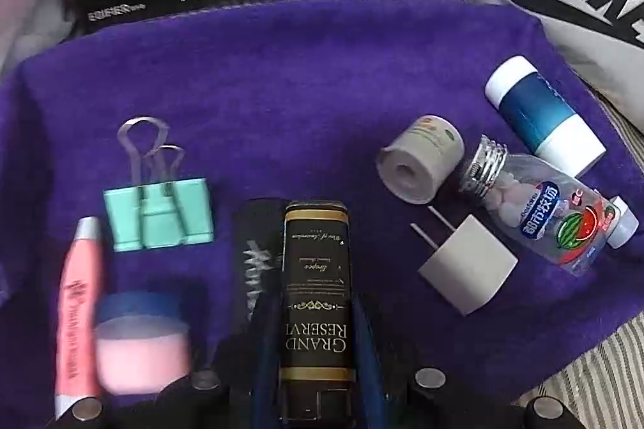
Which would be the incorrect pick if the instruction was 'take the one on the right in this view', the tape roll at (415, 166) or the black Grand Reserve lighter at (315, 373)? the black Grand Reserve lighter
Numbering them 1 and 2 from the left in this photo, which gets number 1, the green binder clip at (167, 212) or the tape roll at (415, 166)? the green binder clip
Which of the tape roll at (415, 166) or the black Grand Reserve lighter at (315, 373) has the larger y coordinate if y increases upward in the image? the tape roll
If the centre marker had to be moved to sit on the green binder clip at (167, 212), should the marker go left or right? left
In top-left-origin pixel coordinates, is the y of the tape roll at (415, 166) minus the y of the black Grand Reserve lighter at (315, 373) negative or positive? negative
